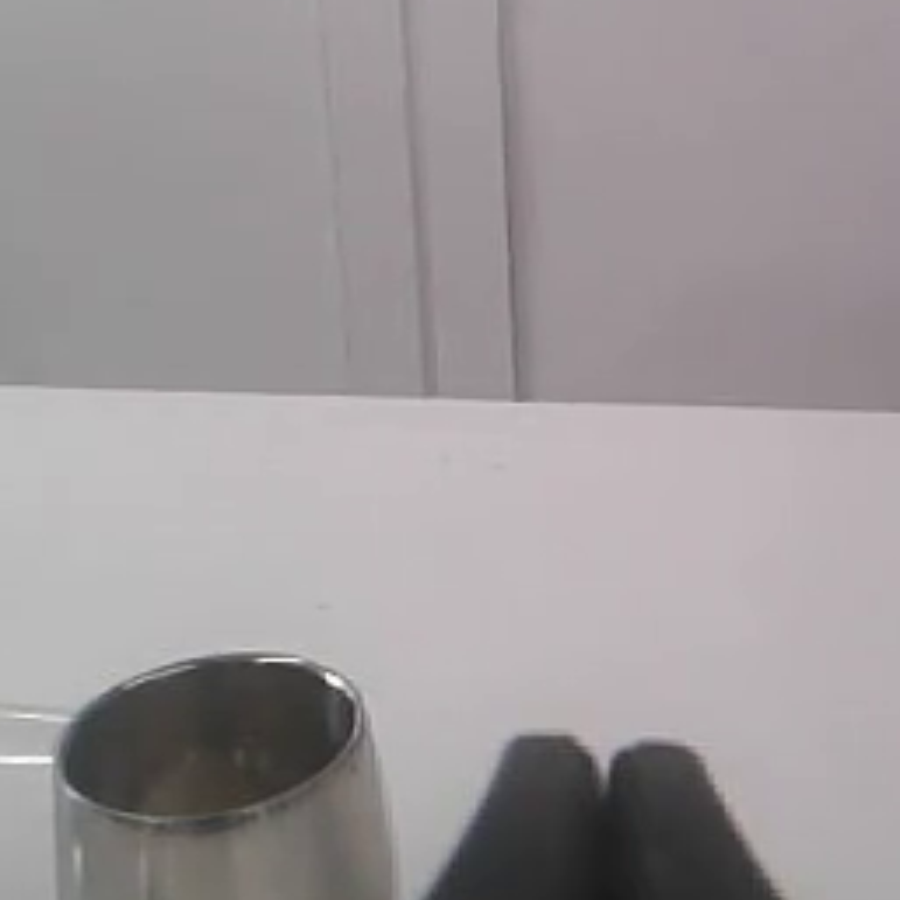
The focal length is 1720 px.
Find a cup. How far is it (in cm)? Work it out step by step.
Position in the image: (225, 842)
Endpoints: (59, 893), (391, 846)
Size in pixels = √((391 − 59)² + (893 − 846)²) = 335 px
True size ≈ 7.2 cm
Distance = focal length × true size / size in pixels = 1720 × 7.2 / 335 = 37.0 cm
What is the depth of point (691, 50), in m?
1.029
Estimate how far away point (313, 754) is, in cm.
41.5
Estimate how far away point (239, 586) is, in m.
0.623
